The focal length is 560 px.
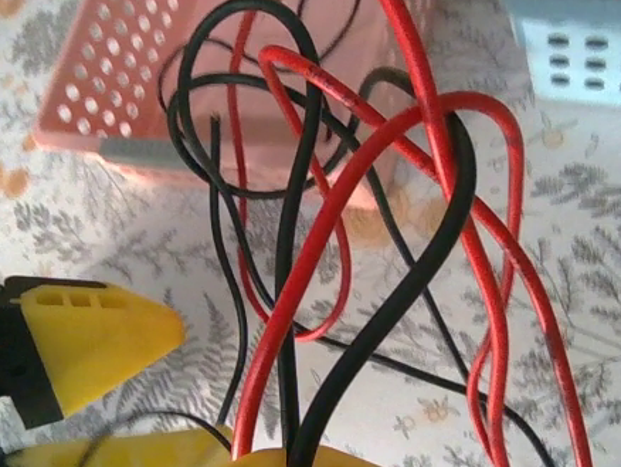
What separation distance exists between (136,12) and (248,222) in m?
0.17

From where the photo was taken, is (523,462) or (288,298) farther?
(523,462)

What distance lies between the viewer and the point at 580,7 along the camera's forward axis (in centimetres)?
21.1

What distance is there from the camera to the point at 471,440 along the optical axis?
25.0 cm

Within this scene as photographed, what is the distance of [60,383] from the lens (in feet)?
0.70

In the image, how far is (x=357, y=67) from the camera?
0.34m

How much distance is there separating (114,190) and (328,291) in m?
0.19

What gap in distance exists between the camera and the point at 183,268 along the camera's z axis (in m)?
0.35

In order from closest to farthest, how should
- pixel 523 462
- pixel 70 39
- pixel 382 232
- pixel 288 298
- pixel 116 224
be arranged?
pixel 288 298
pixel 523 462
pixel 382 232
pixel 70 39
pixel 116 224

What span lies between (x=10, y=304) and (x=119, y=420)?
0.534 ft

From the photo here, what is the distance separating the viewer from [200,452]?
0.520ft

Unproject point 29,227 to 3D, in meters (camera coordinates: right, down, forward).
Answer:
(-0.224, -0.005, 0.430)

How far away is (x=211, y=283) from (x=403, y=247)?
12.1 cm

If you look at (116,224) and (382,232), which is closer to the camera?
(382,232)

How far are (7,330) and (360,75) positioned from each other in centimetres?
24.0

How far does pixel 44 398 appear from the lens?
0.700 feet

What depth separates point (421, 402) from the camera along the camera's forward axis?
265 millimetres

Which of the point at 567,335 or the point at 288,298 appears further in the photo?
the point at 567,335

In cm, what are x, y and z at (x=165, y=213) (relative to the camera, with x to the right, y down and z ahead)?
(-9.9, -1.3, 37.5)

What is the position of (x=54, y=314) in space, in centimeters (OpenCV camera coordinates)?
(-9.6, 3.0, 20.2)

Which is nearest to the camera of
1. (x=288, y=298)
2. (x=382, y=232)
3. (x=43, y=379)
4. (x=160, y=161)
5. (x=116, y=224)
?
(x=288, y=298)

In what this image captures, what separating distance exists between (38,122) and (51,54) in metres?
0.21

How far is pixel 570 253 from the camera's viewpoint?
0.860 ft
